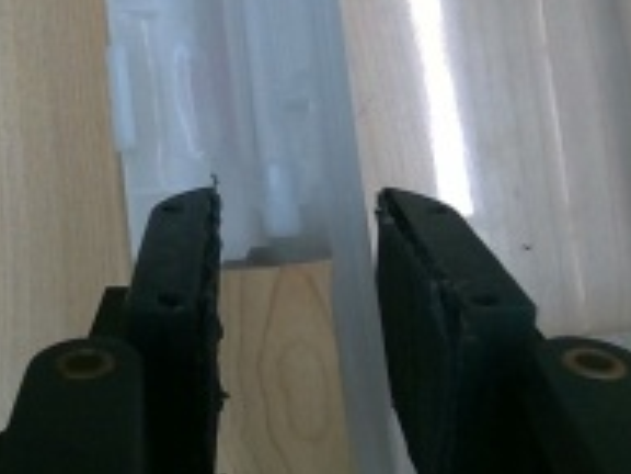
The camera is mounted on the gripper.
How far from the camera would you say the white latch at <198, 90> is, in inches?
Depth: 5.0 inches.
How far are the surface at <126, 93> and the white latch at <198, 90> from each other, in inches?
Best guess: 0.6 inches.
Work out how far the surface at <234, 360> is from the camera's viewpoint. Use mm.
Maybe 181 millimeters.
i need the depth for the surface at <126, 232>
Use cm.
Somewhere near 18.0 centimeters.
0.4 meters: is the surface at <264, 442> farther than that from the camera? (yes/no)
no
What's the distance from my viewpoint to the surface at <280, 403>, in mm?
Approximately 181 millimeters.
